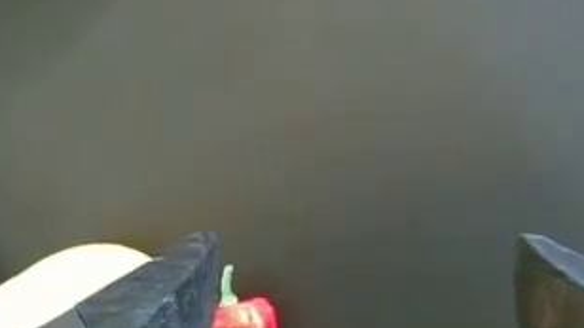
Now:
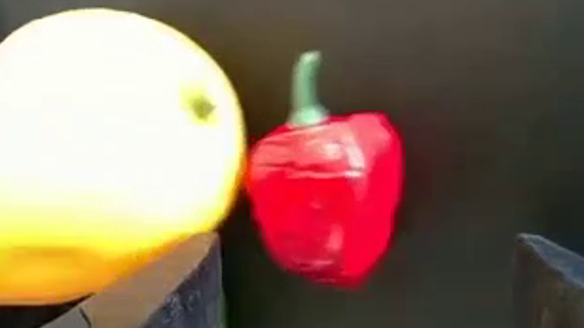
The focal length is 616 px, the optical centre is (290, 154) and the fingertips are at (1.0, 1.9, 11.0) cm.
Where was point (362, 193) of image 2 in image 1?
out of view
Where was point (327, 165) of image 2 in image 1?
[242, 326]
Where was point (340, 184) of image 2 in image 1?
out of view
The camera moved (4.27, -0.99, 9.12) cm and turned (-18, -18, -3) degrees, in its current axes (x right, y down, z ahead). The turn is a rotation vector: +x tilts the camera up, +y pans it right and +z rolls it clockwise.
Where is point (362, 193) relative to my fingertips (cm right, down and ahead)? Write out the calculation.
In image 1: out of view, so can't triangulate
Depth ≈ 11.6 cm
Right of the camera = (x - centre x) · depth / focal length = (362 - 290) · 11.6 / 616 = 1.4 cm
Down from the camera = (y - centre y) · depth / focal length = (193 - 154) · 11.6 / 616 = 0.7 cm
From the fingertips = (right, down, depth) - fingertips = (1.4, 0.7, 11.6) - (1.0, 1.9, 11.0) = (0.4, -1.2, 0.6) cm
Would closing now pinch that exact spot? maybe
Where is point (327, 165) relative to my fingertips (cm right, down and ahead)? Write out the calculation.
In image 1: (242, 326)
Lens distortion: small
Without the rotation = (242, 326) rotated by (18, 18, 3) degrees = (434, 131)
Shift in x = 434 - 327 = 107 px
Pixels from centre = 434 - 290 = 144 px
Depth = (focal length · move right - pixels from centre · move ahead) / shift = (616 · 4.27 - 144 · 9.12) / 107 = (2630.32 - 1313.28) / 107 = 1317.04 / 107 = 12.3 cm
Right of the camera = (x - centre x) · depth / focal length = (327 - 290) · 12.3 / 616 = 0.7 cm
Down from the camera = (y - centre y) · depth / focal length = (165 - 154) · 12.3 / 616 = 0.2 cm
From the fingertips = (right, down, depth) - fingertips = (0.7, 0.2, 12.3) - (1.0, 1.9, 11.0) = (-0.3, -1.7, 1.3) cm
Would closing now pinch that exact spot? no
